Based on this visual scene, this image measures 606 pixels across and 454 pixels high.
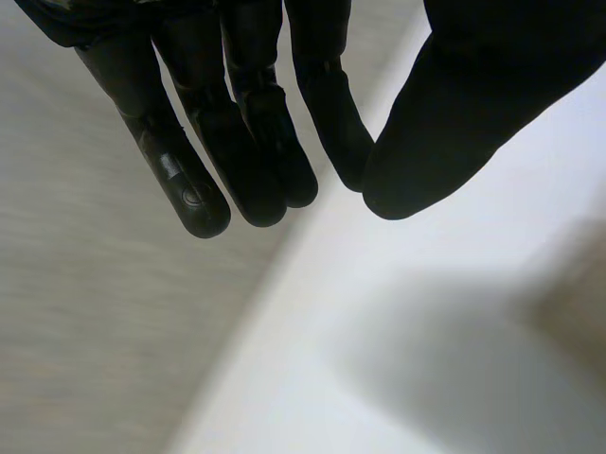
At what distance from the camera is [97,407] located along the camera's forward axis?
0.465 m

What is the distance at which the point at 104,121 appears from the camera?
0.491 metres

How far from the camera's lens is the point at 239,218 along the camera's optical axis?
55.8 centimetres

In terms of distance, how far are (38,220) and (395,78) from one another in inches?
22.07

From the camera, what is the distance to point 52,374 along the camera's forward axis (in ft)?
1.470

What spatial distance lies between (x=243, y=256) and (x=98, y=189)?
215 mm

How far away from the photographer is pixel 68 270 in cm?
46.3

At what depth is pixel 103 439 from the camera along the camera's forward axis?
46.5cm

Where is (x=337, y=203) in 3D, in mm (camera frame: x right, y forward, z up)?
(45, 501, 35)

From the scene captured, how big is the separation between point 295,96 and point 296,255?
0.273 m

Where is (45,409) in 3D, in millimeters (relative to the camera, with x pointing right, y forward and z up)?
(-310, 443, -216)

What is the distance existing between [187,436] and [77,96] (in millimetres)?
458

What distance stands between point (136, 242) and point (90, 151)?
5.20 inches

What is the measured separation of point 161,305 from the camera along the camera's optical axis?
1.657 feet

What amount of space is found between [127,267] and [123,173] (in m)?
0.126

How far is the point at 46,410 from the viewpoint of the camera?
44.3cm

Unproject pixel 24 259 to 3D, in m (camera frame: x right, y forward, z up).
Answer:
(-0.338, 0.444, -0.036)

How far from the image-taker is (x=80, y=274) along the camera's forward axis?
0.467 metres
